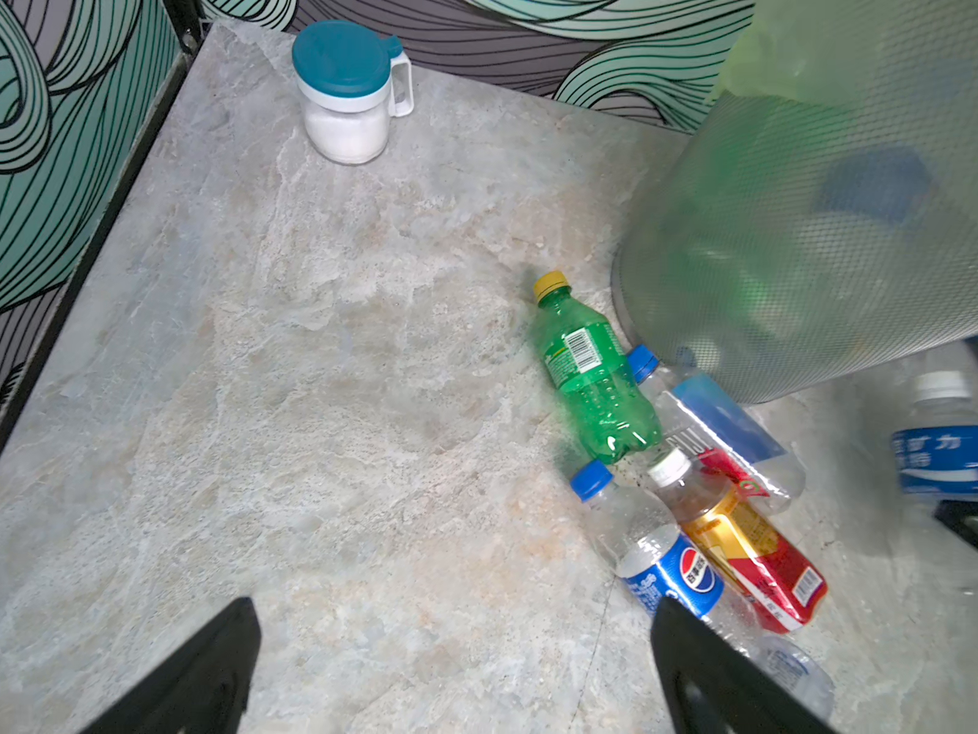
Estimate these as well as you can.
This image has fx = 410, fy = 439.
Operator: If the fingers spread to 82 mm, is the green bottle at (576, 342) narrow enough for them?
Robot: Yes.
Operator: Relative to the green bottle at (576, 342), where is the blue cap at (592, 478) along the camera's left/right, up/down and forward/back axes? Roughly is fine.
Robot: 8 mm right; 97 mm down; 16 mm back.
